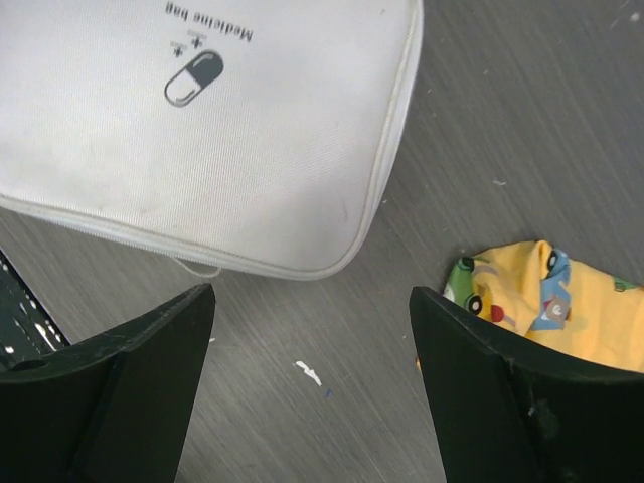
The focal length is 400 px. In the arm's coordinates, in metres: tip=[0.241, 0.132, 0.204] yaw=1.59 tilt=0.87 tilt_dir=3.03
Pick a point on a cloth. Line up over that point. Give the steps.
Cloth: at (580, 311)
Where the gripper would land: (288, 271)
Offset right in the picture ≈ 0.278 m
Offset up in the picture ≈ -0.046 m
Picture right, in the arm's axes = (cos(yaw), sin(yaw)) = (cos(1.59), sin(1.59)) = (-0.019, 1.000)
Picture up, in the arm's axes = (-sin(yaw), cos(yaw)) = (-1.000, -0.019)
Move = offset right × picture right + offset up × picture up = 0.278 × (-0.019, 1.000) + (-0.046) × (-1.000, -0.019) = (0.041, 0.279) m
New position = tip + move = (0.241, 0.132) + (0.041, 0.279) = (0.282, 0.411) m
Distance to move = √(0.041² + 0.279²) = 0.282 m
Already lined up (within 0.02 m)? 0.282 ≥ 0.02, so no
